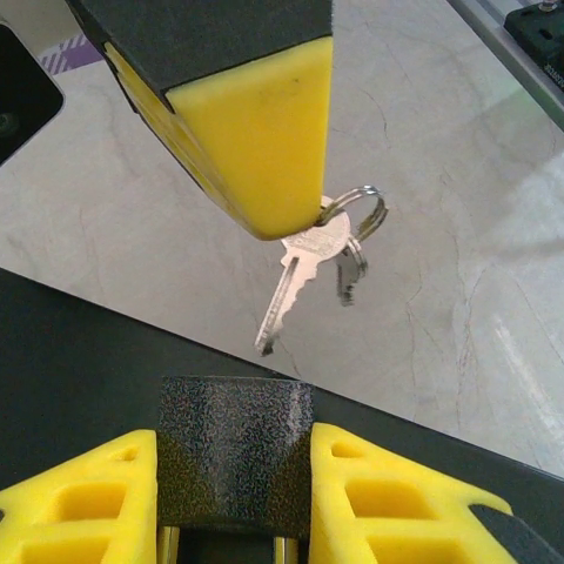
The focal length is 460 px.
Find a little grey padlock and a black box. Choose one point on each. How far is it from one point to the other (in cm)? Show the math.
Little grey padlock: pixel (235, 452), depth ≈ 8.6 cm
Black box: pixel (2, 388), depth ≈ 12.0 cm
Difference across the image ≈ 6.1 cm
Depth difference = 12.0 − 8.6 = 3.4 cm
Distance = √(difference across the image² + depth difference²) = √(6.1² + 3.4²) = 7.0 cm
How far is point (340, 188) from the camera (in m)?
0.361
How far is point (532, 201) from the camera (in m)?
0.321
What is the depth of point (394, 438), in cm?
10.5
